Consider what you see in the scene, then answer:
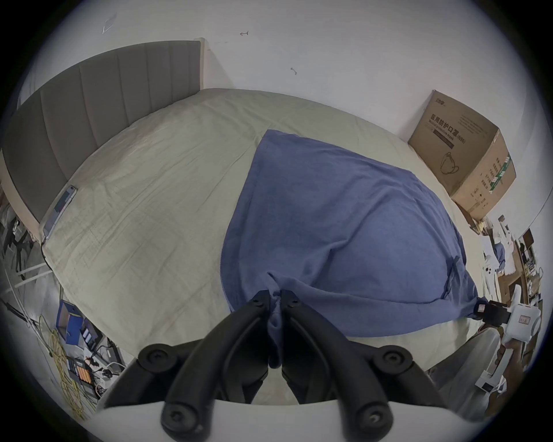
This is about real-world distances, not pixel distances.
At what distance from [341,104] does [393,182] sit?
2.643 ft

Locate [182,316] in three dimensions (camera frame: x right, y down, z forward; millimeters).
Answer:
(-99, 99, 134)

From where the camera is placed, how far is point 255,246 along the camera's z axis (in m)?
0.199

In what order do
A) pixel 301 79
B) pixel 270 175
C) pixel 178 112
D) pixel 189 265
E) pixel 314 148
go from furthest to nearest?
pixel 301 79
pixel 178 112
pixel 314 148
pixel 270 175
pixel 189 265

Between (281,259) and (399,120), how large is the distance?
1.283m

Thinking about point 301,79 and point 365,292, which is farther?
point 301,79

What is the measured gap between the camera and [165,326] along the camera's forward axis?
0.402 ft

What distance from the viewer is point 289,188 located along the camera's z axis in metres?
0.273

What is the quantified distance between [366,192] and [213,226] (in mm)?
298

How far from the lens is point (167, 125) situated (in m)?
0.382

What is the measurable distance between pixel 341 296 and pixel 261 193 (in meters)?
0.185

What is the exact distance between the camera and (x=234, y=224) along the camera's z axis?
213 millimetres

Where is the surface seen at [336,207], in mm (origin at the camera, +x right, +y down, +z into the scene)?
(102, -24, 267)

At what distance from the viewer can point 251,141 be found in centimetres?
35.3

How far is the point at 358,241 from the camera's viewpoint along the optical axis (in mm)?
231

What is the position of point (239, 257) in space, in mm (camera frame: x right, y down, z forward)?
(-44, 42, 186)

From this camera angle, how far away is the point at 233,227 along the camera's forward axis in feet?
0.689

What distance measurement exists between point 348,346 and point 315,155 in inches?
14.89

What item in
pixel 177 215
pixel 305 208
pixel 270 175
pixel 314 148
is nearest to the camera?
pixel 177 215

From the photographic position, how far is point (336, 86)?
0.733m

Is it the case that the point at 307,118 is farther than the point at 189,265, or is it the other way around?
the point at 307,118

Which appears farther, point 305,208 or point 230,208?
point 305,208

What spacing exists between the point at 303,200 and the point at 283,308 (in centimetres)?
19.9
